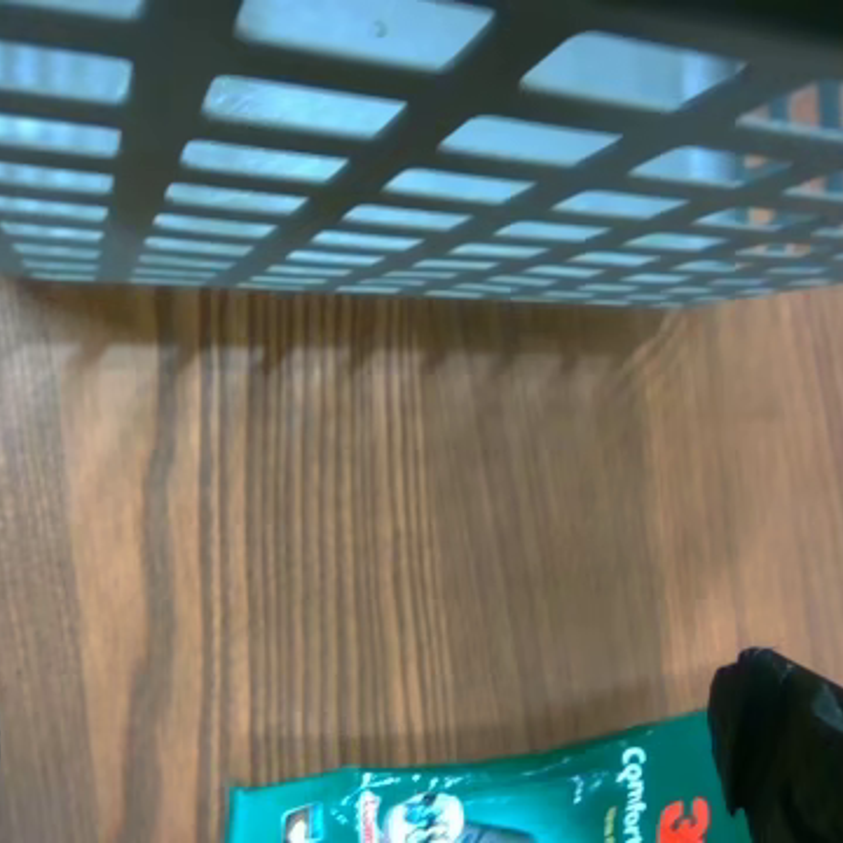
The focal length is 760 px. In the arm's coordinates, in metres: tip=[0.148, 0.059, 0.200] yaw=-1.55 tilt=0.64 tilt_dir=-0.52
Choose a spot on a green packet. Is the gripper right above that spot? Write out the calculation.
Green packet: at (624, 787)
Spot straight below the gripper: (157, 551)
Gap right in the image ≈ 0.208 m
Gap up in the image ≈ -0.110 m
Image right, in the arm's axes = (cos(yaw), sin(yaw)) = (cos(-1.55), sin(-1.55)) = (0.021, -1.000)
Image up, in the arm's axes = (-sin(yaw), cos(yaw)) = (1.000, 0.021)
Move = gap right · image right + gap up · image up = 0.208 · (0.021, -1.000) + (-0.110) · (1.000, 0.021) = (-0.106, -0.210) m
New position = tip + move = (0.148, 0.059) + (-0.106, -0.210) = (0.042, -0.151) m
Distance to move = √((-0.106)² + (-0.210)²) = 0.235 m
Lined up (within 0.02 m)? 0.235 ≥ 0.02, so no
